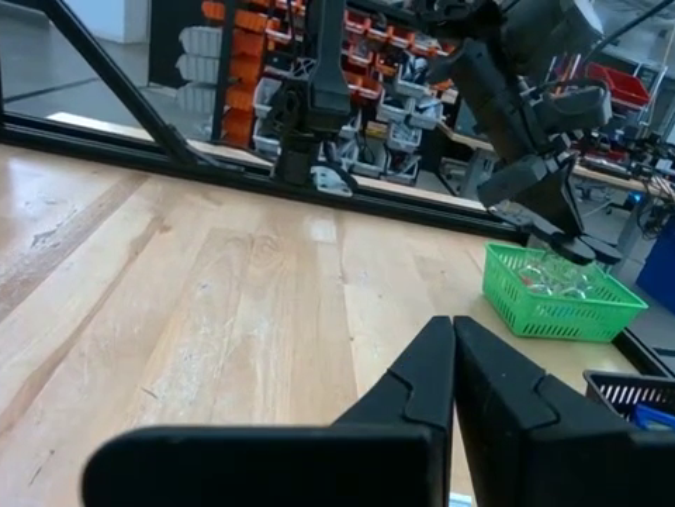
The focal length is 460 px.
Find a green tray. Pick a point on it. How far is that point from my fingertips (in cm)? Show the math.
Where the fingertips would meet: at (449, 333), depth ≈ 10.9 cm
Green tray: at (539, 316), depth ≈ 46.0 cm
Forward = object depth - fingertip depth = 46.0 - 10.9 = 35.1 cm
Right of the fingertips ≈ 12.5 cm
Down from the fingertips ≈ 4.3 cm
Straight-line distance = √(forward² + right² + down²) = √(35.1² + 12.5² + 4.3²) = 37.5 cm
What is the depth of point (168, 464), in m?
0.036
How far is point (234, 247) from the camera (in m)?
0.473
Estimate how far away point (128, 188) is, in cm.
52.6
